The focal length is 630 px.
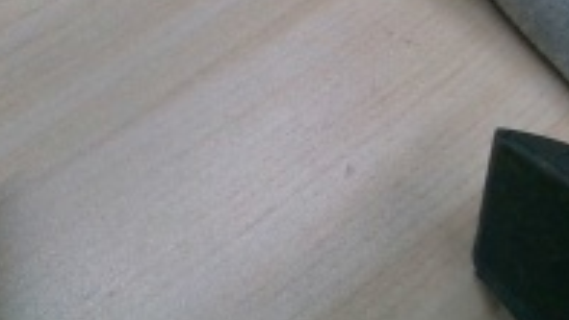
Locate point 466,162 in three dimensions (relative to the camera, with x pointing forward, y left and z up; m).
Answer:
(0.121, -0.031, 0.000)

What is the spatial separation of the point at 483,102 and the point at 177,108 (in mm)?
58

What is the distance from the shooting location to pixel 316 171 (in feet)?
0.38

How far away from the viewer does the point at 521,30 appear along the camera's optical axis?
132mm

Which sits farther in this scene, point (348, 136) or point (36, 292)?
point (348, 136)

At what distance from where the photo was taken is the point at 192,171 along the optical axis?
11.0 centimetres

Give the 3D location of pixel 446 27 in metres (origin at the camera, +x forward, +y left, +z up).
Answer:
(0.133, -0.032, 0.027)

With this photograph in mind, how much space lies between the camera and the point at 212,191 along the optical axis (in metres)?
0.11

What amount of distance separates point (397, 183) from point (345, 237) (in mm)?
14

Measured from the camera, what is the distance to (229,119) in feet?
0.38

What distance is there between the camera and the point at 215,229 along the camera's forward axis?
0.11 m

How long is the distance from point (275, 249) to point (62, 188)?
38mm

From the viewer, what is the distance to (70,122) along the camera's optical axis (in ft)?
0.36

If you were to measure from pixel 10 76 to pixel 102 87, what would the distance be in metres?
0.02

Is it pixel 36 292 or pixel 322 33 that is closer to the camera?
pixel 36 292

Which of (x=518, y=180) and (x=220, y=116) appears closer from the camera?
(x=518, y=180)

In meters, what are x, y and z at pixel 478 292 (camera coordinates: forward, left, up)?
(0.110, -0.030, -0.021)

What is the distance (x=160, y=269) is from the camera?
0.334 feet

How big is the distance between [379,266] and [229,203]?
0.087 ft

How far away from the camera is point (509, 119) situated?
0.13 m
